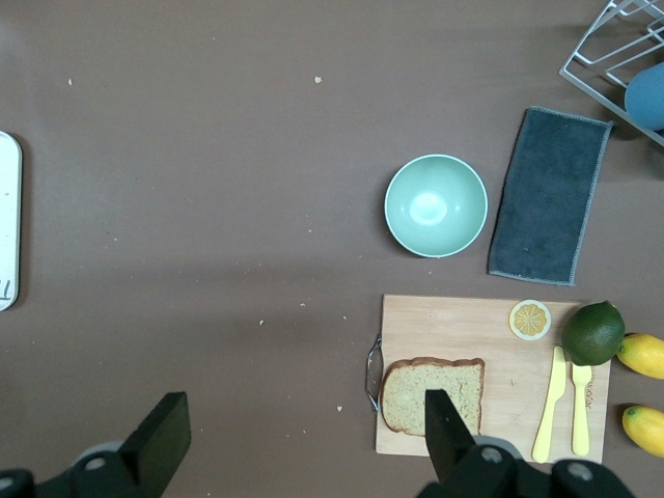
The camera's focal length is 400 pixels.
Q1. If this photo were printed across a two-page spread, which page would the cutting board at (439, 327) be on, left or right?
[A] right
[B] left
A1. A

Q2. With a left-right mirroring error, which side of the gripper would the bread at (409, 378) show up on in the camera image, right or left?
[A] right
[B] left
A2. B

